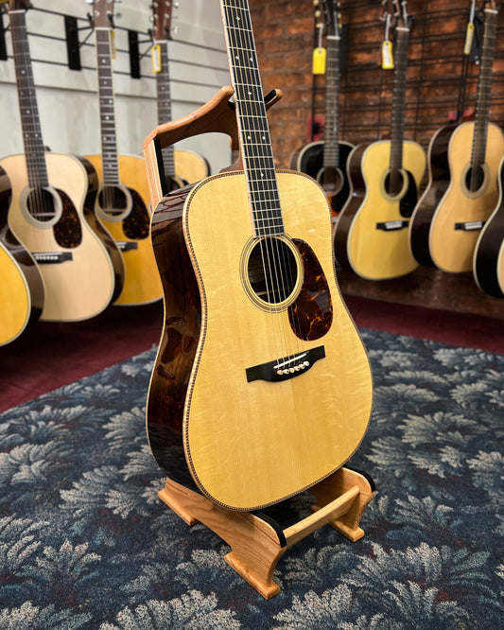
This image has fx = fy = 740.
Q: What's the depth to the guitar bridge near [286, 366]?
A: Roughly 116.2 cm.
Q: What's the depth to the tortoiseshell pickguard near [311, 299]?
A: Roughly 120.0 cm.
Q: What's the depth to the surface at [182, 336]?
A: Roughly 113.9 cm.
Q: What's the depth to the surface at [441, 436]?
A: Roughly 156.3 cm.
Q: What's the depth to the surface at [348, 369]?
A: Roughly 124.2 cm.
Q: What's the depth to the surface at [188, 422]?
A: Roughly 108.1 cm.
